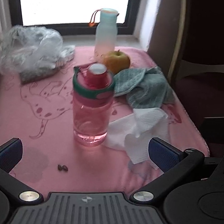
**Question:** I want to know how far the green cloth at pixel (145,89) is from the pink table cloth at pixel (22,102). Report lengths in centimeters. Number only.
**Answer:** 30.8

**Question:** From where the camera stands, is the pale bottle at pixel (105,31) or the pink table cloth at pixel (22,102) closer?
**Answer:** pink table cloth

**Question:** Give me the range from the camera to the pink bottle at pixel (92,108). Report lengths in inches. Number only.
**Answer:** 12.0

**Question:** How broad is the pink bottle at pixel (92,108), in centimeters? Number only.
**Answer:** 6.6

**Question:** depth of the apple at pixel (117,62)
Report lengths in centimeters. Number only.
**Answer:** 53.1

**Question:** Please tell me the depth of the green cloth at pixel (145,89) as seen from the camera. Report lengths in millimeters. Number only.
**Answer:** 463

